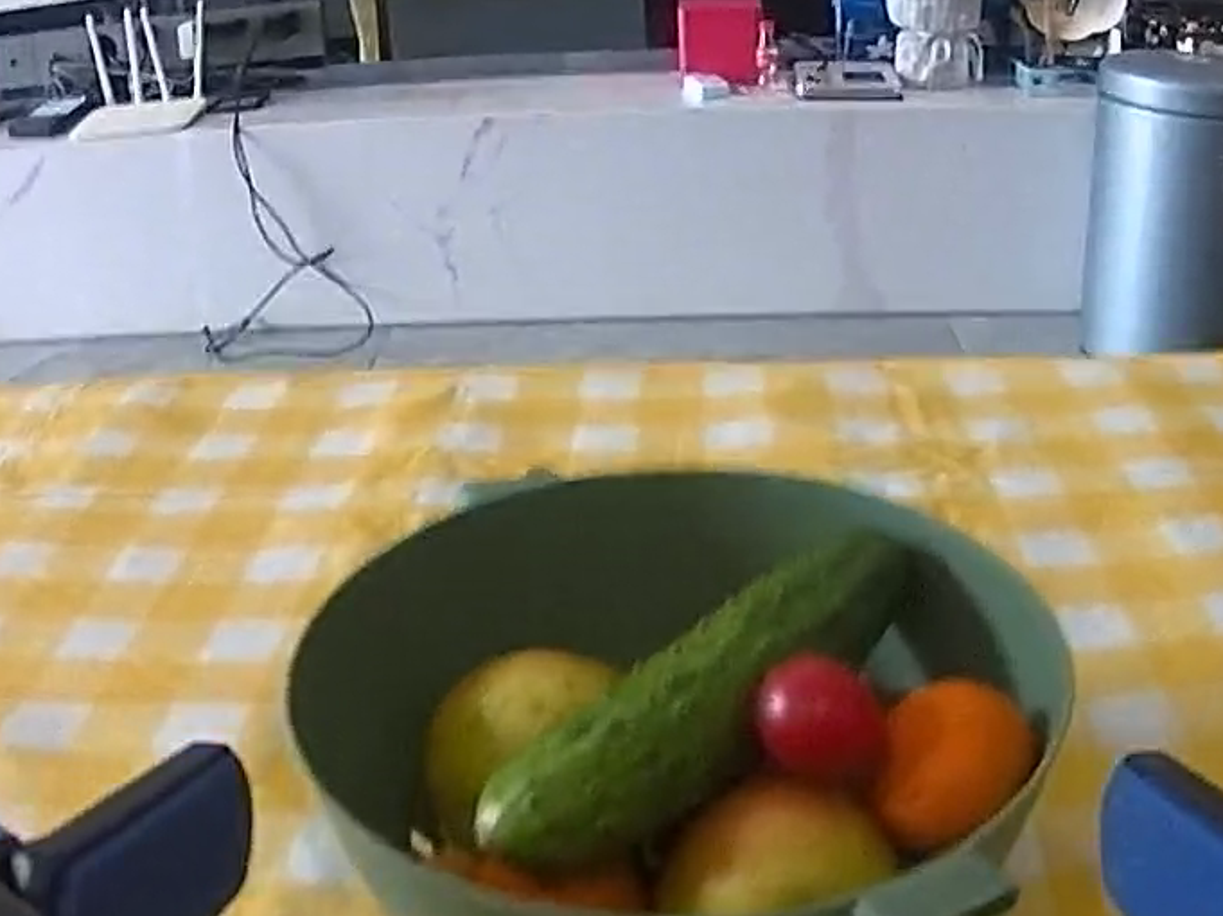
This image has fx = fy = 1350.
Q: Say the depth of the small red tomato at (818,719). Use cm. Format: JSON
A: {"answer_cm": 31.2}
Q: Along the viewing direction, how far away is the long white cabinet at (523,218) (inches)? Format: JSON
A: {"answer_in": 73.4}
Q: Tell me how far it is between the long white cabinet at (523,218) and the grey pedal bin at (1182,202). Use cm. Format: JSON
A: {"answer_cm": 89.3}
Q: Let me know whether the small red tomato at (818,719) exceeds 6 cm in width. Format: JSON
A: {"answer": false}
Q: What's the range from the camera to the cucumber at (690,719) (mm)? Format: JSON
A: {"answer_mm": 315}
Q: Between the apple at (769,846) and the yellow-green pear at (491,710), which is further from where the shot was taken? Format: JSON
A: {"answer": "yellow-green pear"}
